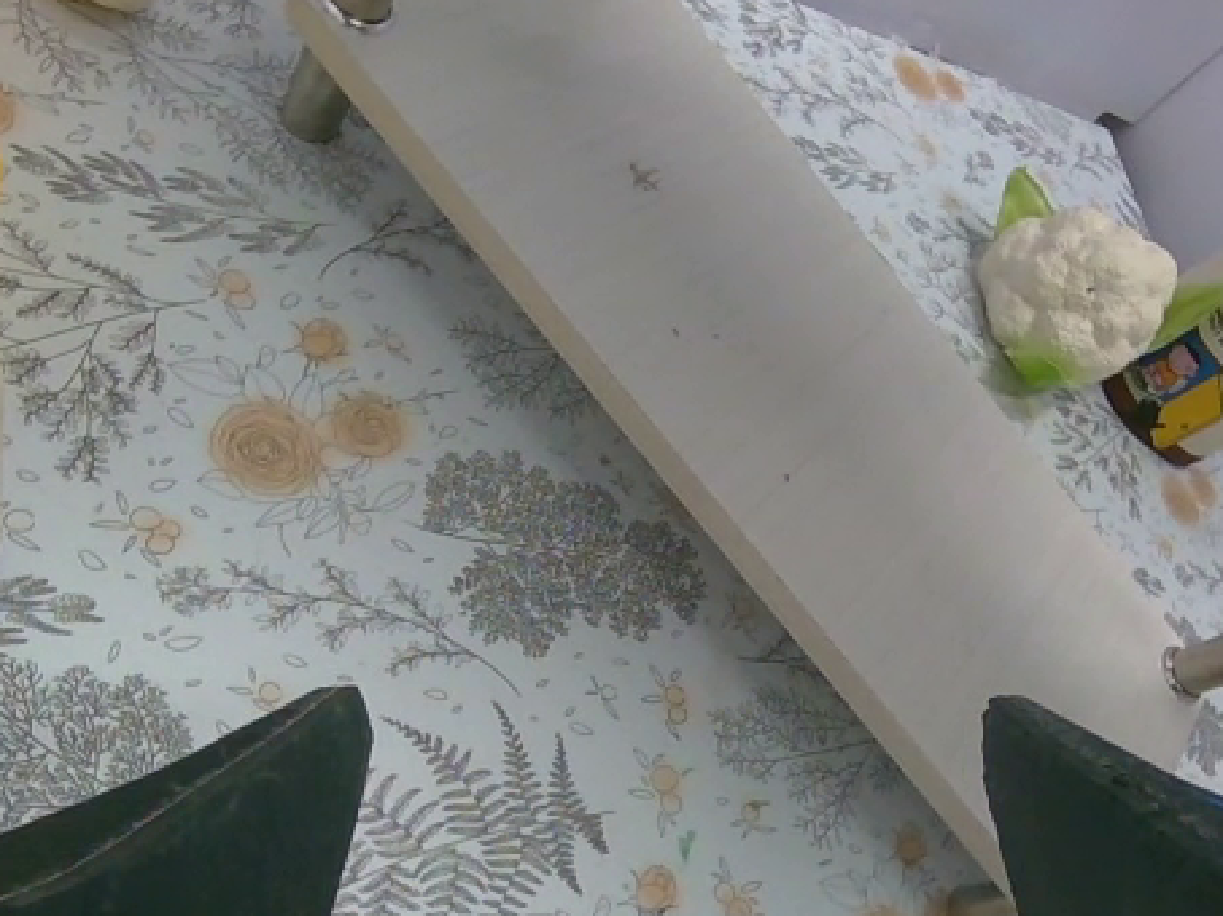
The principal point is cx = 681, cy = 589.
Write the position of the cauliflower relative to the camera as x, y, z, in millimeters, using the axes x right, y down, z forward.
(238, -180, 634)
